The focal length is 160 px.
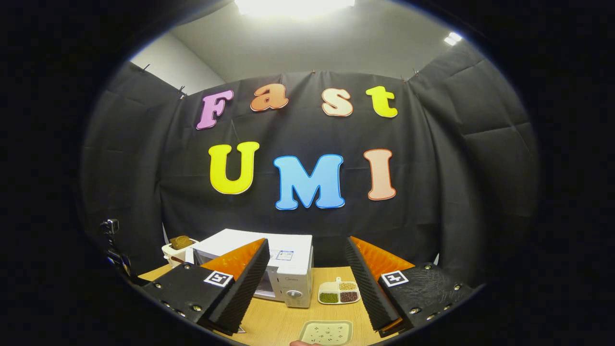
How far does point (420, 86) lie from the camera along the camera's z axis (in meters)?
0.61

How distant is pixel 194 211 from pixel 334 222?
81.8 centimetres

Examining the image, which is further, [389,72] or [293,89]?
[389,72]

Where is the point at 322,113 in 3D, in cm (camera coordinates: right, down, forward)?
(7.6, -38.6, 77.0)

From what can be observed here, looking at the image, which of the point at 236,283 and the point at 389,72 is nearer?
the point at 236,283

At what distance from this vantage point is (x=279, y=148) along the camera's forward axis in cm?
75.5

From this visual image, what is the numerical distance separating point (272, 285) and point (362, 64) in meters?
2.50

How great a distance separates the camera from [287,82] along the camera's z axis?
0.79m

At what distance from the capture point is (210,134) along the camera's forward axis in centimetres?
75.1

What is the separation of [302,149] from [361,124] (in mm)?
366

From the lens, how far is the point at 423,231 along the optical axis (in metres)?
0.64

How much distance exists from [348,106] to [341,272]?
0.99 metres

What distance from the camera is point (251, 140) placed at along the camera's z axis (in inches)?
29.73

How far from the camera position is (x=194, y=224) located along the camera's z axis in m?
0.71

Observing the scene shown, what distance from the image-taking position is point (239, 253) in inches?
4.31

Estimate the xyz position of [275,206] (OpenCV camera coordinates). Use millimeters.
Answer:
(-164, 172, 733)

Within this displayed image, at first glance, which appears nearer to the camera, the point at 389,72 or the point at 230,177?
the point at 230,177

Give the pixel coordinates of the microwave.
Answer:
(288, 250)
